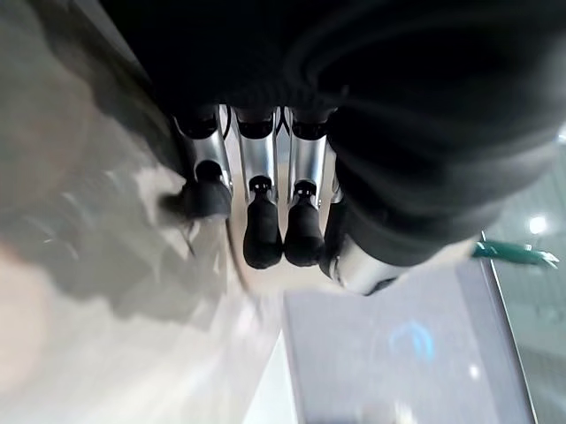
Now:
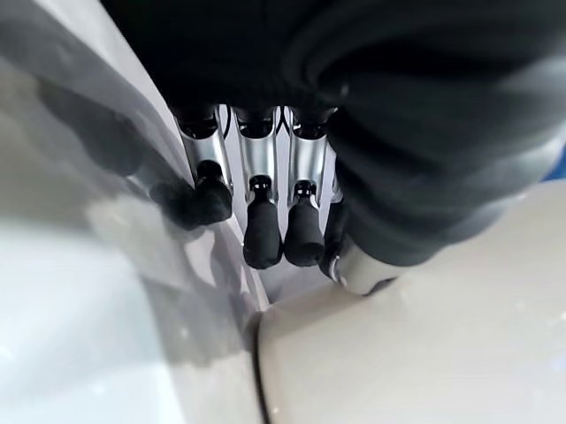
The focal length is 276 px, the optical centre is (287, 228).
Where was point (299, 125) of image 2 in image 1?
on the gripper
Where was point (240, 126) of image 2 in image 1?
on the gripper
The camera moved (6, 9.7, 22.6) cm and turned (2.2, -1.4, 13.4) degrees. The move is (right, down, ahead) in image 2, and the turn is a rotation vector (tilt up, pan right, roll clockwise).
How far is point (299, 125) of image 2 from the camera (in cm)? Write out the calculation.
Same point in image 1: it moves with the camera, so can't triangulate
Depth by eye ≈ 12.2 cm
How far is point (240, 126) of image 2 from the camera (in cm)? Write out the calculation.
Same point in image 1: it moves with the camera, so can't triangulate
Depth by eye ≈ 12.6 cm
